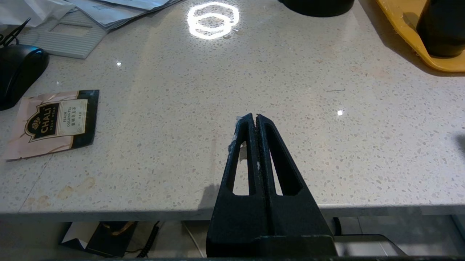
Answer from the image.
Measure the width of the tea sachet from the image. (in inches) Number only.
3.7
